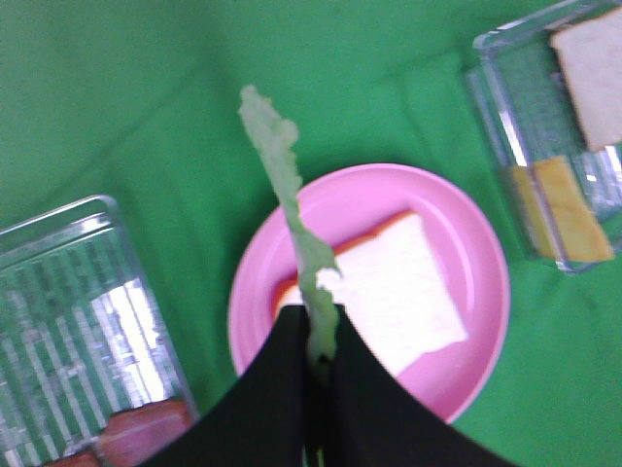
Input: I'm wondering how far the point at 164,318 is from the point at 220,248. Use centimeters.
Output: 6.1 cm
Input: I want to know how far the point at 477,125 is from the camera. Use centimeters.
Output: 39.8 cm
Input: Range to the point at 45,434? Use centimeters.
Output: 31.6 cm
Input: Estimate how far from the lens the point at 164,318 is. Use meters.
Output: 0.336 m
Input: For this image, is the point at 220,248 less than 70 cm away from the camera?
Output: yep
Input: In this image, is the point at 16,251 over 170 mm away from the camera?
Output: yep
